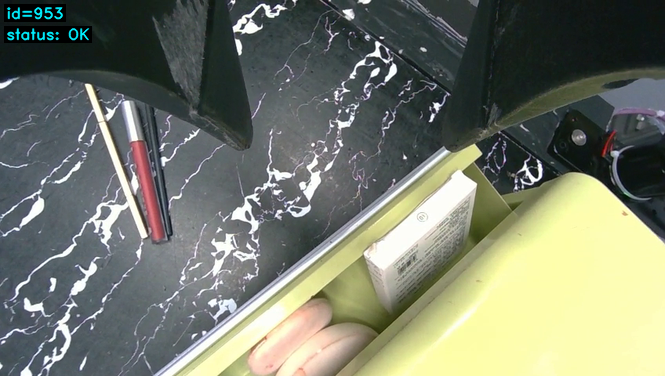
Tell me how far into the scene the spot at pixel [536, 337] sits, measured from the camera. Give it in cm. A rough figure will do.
15cm, roughly.

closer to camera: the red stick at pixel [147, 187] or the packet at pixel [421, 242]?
The packet is closer.

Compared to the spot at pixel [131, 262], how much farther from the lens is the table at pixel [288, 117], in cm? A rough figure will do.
It's 5cm deeper.

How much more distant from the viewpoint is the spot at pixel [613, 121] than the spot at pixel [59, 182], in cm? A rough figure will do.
Around 13cm, I think.

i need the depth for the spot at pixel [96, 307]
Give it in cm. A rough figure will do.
Roughly 28cm from the viewpoint.

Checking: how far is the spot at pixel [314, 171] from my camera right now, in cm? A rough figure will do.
Its depth is about 34cm.

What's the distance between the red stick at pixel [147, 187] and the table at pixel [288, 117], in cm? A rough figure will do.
It comes to 15cm.

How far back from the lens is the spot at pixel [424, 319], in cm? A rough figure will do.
It's roughly 16cm from the lens.

